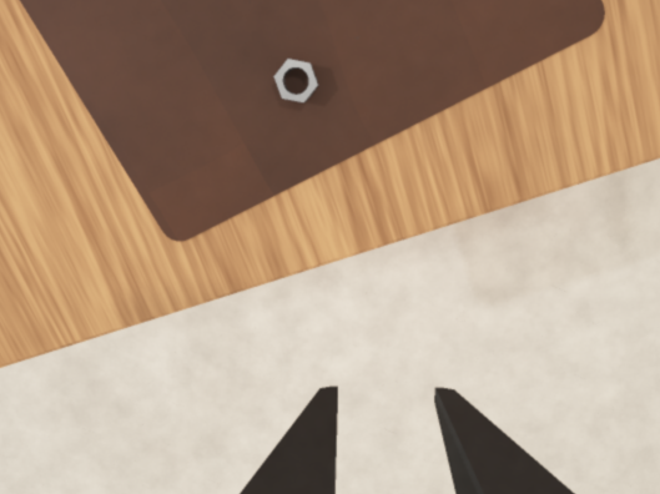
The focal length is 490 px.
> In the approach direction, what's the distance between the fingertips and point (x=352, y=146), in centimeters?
11.9 cm
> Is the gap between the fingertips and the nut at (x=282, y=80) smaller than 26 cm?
Yes
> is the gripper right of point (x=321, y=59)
Yes
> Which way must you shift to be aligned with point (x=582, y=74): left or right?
Right
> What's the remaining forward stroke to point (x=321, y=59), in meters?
0.118 m
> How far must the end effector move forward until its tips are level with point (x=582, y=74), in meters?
0.118 m
